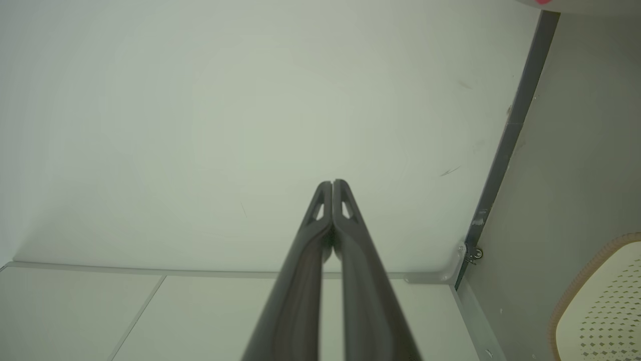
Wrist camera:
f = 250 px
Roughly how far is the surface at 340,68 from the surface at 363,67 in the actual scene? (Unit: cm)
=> 5.9 cm.
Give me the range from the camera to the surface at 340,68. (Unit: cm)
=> 62.2 cm.
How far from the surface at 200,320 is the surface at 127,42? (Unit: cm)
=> 84.4 cm.
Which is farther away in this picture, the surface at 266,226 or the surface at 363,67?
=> The surface at 266,226.
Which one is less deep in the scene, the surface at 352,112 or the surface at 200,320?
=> The surface at 352,112.
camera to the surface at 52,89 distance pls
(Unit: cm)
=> 67.7 cm.
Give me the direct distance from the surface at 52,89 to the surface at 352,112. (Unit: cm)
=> 87.4 cm.
